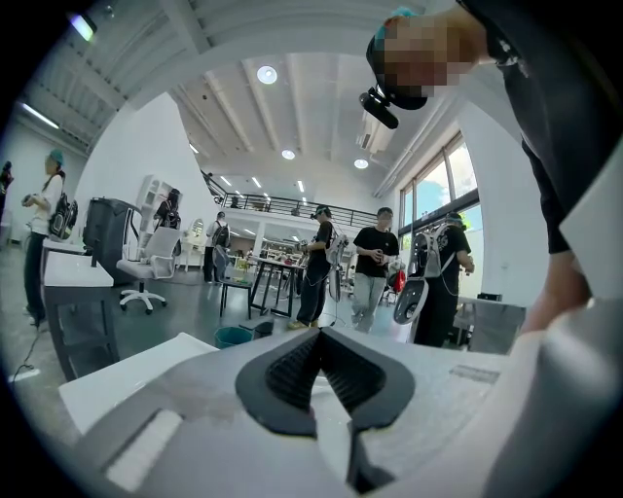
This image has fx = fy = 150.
- measured distance the point at x=374, y=141 to the point at x=263, y=303 (m): 5.6
- Euclidean the point at x=215, y=286–the point at x=382, y=184 (m): 6.8
- lens-to-point at x=263, y=303 distance (m): 1.7
